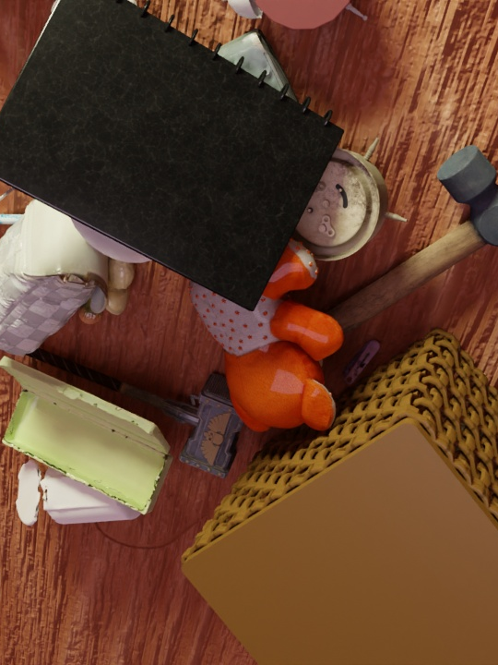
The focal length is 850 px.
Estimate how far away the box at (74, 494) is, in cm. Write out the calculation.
Edge pixels: (21, 466), (136, 518)
Actual span ≈ 14.0 cm
Apparent span = √((136 - 21)² + (518 - 466)²) = 126 px
Depth = focal length · actual span / apparent span = 850 · 14.0 / 126 = 94.4 cm
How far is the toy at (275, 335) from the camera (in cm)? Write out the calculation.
Edge pixels: (192, 285), (329, 428)
Actual span ≈ 17.5 cm
Apparent span = √((329 - 192)² + (428 - 285)²) = 198 px
Depth = focal length · actual span / apparent span = 850 · 17.5 / 198 = 75.1 cm
